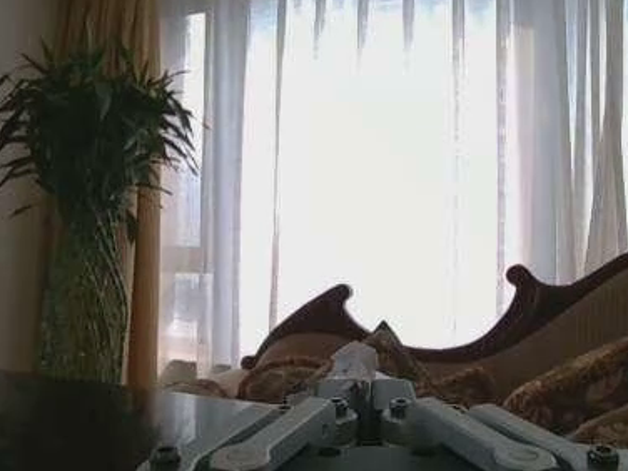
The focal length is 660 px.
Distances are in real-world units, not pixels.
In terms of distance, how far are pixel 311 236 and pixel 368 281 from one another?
1.031 ft

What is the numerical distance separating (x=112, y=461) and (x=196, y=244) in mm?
2466

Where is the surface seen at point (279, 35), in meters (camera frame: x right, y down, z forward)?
(-0.148, -0.870, 2.855)

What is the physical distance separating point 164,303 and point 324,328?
3.984 feet

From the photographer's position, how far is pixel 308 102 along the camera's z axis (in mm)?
2803

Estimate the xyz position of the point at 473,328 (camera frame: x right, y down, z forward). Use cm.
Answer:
(61.0, 35.4, 248.5)

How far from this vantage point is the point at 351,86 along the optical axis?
2728 mm

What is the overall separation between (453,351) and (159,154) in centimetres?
132.9

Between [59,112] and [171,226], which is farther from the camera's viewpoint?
[171,226]

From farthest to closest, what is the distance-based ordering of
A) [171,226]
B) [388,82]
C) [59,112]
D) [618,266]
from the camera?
[171,226] → [388,82] → [59,112] → [618,266]

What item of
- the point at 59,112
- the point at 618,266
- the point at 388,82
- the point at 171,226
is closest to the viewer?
the point at 618,266

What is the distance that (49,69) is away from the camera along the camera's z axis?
224.6 centimetres

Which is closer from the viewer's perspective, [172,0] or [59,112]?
[59,112]

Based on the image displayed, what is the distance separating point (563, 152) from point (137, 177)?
155.3 cm

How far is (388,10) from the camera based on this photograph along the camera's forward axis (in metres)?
2.676

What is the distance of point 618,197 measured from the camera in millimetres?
2295

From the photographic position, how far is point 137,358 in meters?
2.977

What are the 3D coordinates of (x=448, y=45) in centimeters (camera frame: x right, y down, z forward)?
(53.1, -75.0, 257.3)

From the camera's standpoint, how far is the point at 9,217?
293.8cm

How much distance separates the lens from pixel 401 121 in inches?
103.83

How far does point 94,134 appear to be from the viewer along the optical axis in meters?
2.227

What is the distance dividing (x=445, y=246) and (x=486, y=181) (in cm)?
29.7

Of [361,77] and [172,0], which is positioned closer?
[361,77]
